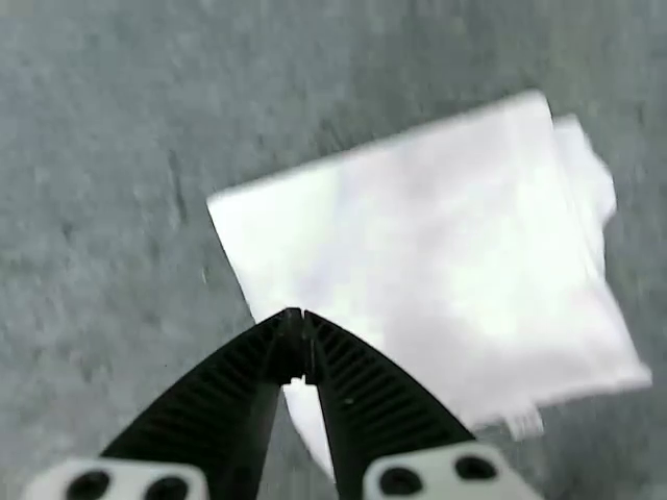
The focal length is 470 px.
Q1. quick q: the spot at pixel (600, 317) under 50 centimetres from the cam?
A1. yes

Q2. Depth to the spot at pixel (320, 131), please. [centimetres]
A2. Looks like 22.6 centimetres.

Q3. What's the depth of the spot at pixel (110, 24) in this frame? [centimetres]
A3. Somewhere near 21.3 centimetres.

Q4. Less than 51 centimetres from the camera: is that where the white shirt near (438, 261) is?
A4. yes

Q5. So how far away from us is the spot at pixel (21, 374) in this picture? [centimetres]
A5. I'd say 22.7 centimetres.

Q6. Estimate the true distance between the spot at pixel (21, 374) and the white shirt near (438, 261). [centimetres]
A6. I get 20.8 centimetres.

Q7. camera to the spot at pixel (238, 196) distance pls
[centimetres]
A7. 22.5 centimetres from the camera.

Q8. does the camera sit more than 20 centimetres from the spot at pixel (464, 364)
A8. yes

